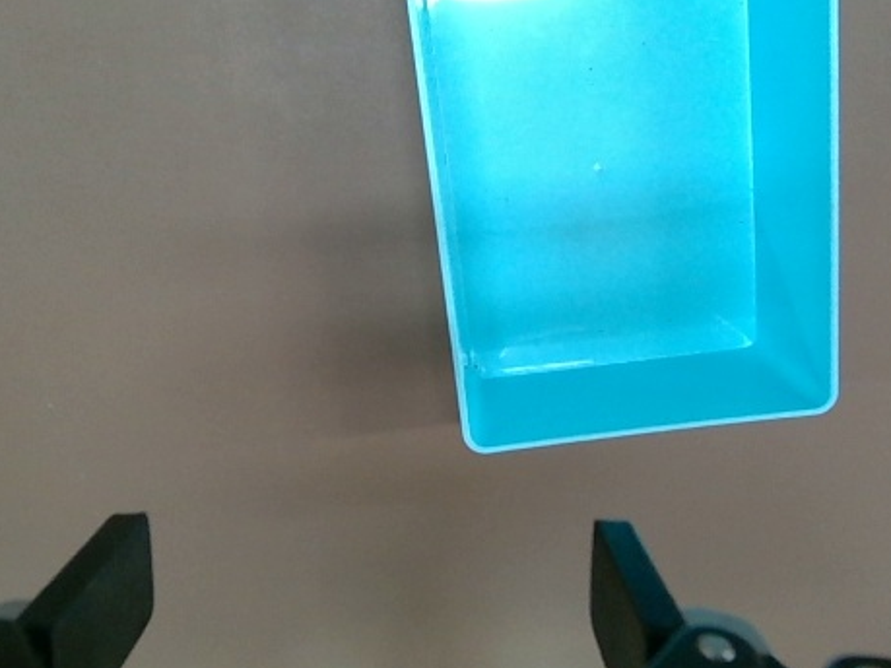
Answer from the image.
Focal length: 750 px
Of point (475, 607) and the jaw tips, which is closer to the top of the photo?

the jaw tips

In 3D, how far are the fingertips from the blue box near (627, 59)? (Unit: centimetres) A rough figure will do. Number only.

43

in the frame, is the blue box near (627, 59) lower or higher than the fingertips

higher

